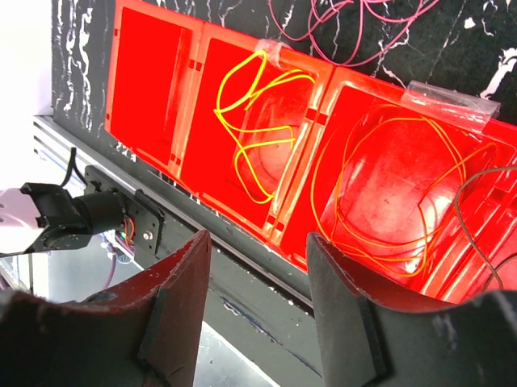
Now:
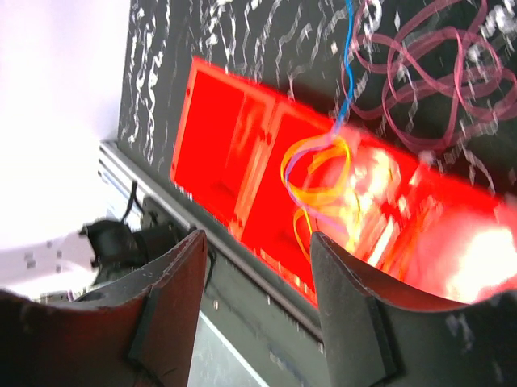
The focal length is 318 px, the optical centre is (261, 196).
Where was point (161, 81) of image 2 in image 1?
[93, 39]
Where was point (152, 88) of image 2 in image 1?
[84, 48]
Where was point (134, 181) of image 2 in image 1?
[72, 148]
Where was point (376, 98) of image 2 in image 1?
[302, 26]
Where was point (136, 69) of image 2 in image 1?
[65, 30]
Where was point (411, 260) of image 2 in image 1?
[345, 180]
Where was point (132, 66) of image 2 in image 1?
[60, 27]
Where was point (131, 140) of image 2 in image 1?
[66, 108]
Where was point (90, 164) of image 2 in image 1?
[24, 140]
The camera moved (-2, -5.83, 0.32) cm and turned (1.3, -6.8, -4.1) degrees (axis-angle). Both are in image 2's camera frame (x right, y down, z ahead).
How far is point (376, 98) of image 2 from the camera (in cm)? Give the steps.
Match in image 1: (302, 26)
Lens distortion: small
Without the rotation = (302, 26) rotated by (-1.3, 6.8, 4.1) degrees = (352, 36)
Parallax in y = 36 - 98 = -62 px
Pixels from centre = 36 - 196 = -160 px
Depth = (focal length * move down - pixels from centre * move ahead) / parallax = (318 * (-5.83) - (-160) * 0.32) / (-62) = (-1853.94 - (-51.2)) / (-62) = -1802.74 / (-62) = 29.1 cm
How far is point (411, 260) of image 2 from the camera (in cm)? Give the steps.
Match in image 1: (345, 180)
Lens distortion: small
Without the rotation = (345, 180) rotated by (-1.3, 6.8, 4.1) degrees = (388, 194)
Parallax in y = 194 - 260 = -66 px
Pixels from centre = 194 - 196 = -2 px
Depth = (focal length * move down - pixels from centre * move ahead) / parallax = (318 * (-5.83) - (-2) * 0.32) / (-66) = (-1853.94 - (-0.64)) / (-66) = -1853.3 / (-66) = 28.1 cm
